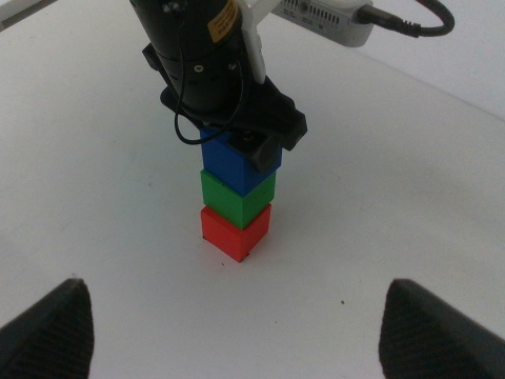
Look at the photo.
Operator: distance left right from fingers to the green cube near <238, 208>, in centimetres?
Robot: Roughly 1.7 centimetres right.
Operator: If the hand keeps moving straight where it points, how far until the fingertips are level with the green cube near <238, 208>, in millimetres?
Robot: The green cube near <238, 208> is 282 millimetres ahead.
